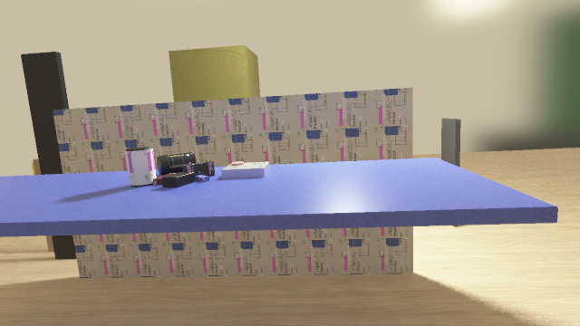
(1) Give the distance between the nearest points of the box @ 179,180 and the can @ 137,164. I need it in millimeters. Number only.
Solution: 59
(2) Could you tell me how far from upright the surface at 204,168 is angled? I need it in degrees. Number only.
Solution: 0
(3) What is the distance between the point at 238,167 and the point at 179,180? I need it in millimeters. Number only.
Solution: 195
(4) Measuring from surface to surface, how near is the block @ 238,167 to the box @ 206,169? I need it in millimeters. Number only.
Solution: 37
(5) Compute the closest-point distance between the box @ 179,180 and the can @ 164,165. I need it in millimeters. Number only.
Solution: 150
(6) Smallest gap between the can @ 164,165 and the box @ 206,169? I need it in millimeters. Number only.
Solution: 116
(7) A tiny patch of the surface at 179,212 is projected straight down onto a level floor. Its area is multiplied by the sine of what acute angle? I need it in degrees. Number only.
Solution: 90
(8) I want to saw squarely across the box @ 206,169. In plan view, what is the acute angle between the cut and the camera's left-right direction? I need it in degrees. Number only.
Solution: 48
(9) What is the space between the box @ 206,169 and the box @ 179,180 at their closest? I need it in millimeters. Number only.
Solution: 11
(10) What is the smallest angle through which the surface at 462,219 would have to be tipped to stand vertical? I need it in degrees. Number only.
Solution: 1
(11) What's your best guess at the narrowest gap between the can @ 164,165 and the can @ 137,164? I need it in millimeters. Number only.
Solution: 89
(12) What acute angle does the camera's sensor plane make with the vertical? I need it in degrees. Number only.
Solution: 9
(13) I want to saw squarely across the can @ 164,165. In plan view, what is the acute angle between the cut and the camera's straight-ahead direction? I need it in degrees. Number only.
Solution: 33
